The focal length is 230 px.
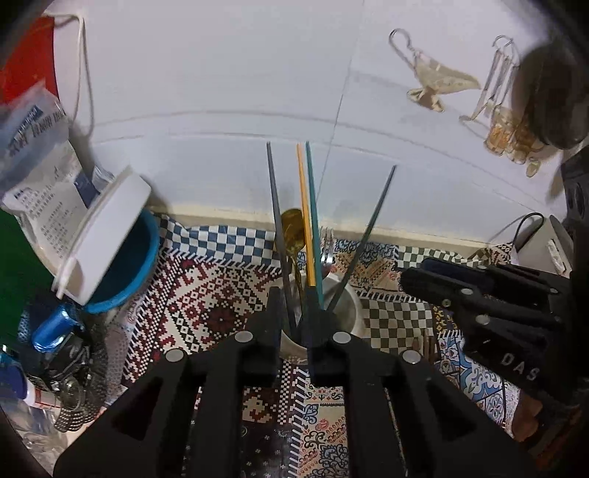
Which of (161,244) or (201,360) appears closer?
(201,360)

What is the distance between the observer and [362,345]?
7.3 cm

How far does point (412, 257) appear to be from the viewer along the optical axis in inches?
14.41

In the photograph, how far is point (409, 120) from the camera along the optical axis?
8.45 inches

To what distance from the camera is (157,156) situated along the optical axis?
10.12 inches

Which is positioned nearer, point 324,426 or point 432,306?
point 324,426

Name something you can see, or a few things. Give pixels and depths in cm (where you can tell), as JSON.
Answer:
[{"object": "fork", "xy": [327, 242], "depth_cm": 35.1}, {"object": "printed bag", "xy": [40, 158]}, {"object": "grey chopstick", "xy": [274, 205]}, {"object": "white cup", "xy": [351, 305], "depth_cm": 21.4}, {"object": "white-lidded jar", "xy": [106, 235], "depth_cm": 15.6}, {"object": "white wall", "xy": [221, 92], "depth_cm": 20.0}]

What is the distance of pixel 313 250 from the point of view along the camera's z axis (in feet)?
0.676

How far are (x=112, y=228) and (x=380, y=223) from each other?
1.195ft

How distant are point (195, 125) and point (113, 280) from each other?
9.10 inches

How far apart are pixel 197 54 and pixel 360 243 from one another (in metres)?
0.346

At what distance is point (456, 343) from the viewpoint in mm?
274

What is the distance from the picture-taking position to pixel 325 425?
19.7 centimetres

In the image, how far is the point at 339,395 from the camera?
0.736ft

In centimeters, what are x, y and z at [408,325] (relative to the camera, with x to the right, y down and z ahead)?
(17.2, 13.4, 29.3)

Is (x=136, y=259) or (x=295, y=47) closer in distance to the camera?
(x=295, y=47)

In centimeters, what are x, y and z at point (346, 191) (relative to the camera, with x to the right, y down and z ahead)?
(7.2, -6.4, 30.6)

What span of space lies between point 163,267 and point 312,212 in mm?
248
